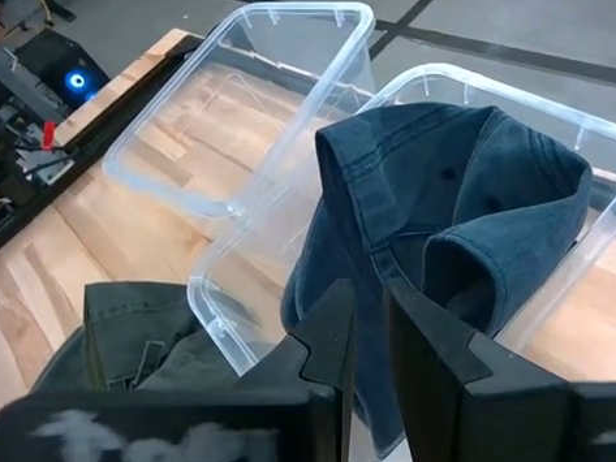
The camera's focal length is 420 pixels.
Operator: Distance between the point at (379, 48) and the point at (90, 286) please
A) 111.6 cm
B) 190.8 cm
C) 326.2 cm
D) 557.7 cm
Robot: B) 190.8 cm
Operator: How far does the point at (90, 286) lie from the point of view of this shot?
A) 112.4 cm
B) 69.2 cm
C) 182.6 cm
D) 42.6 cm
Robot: D) 42.6 cm
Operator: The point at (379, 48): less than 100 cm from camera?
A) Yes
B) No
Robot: B) No
